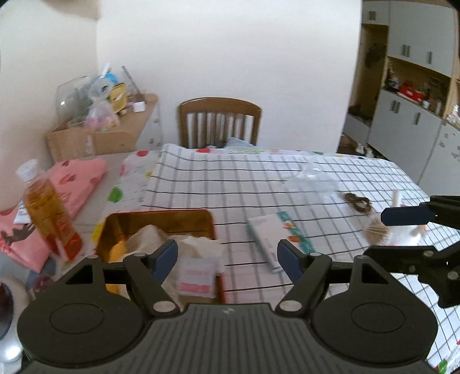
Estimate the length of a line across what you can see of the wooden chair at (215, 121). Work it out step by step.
Actual span ≈ 47.3 cm
Endpoints: (177, 124), (261, 119)
Apparent span = √((261 - 177)² + (124 - 119)²) = 84 px
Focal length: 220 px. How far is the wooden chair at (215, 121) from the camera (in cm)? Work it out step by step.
Depth = focal length × actual span / apparent span = 220 × 47.3 / 84 = 123.9 cm
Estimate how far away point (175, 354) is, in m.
0.040
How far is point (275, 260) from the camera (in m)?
0.326
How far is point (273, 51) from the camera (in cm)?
104.2
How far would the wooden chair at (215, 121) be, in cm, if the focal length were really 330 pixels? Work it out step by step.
Depth = focal length × actual span / apparent span = 330 × 47.3 / 84 = 185.8 cm
